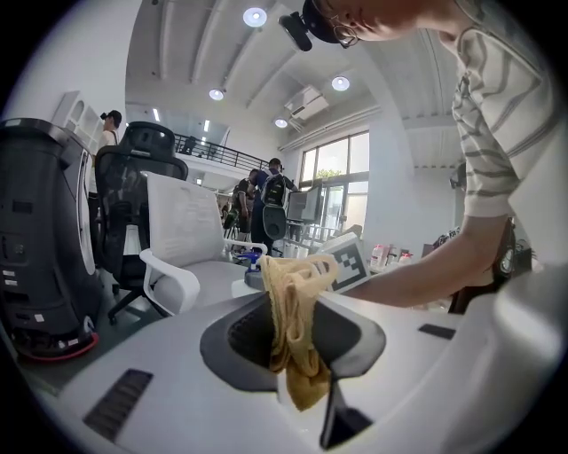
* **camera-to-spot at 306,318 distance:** 0.08 m.
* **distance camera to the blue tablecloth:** Not in view.
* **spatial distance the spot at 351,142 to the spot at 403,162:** 2.24 m.
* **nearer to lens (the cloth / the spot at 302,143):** The cloth.
